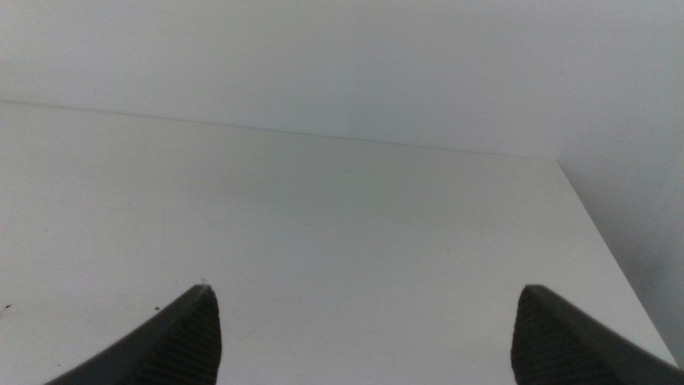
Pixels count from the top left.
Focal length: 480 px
The distance between the lens and point (628, 265) is 698 millimetres.
Along the camera's viewing axis, point (316, 105) is 629 millimetres out.
From where the picture was taken, point (45, 154) is about 547 millimetres away.
Taking depth into account, point (331, 243) and point (45, 154) are 353 millimetres apart.
